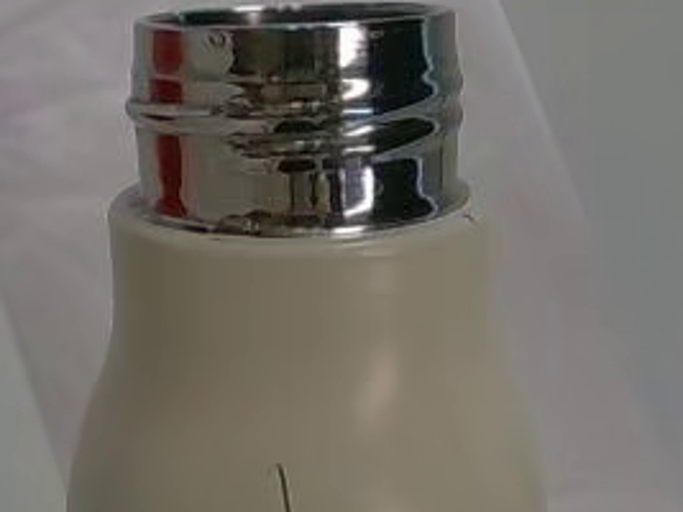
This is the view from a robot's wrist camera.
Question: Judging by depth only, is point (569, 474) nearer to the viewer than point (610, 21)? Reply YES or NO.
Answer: YES

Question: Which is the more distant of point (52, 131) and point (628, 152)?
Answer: Point (628, 152) is farther.

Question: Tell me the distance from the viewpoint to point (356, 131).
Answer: 11.6 cm, roughly.

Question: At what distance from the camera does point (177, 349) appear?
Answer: The depth is 12.0 cm.

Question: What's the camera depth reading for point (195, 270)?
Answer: It's roughly 11.7 cm from the lens.

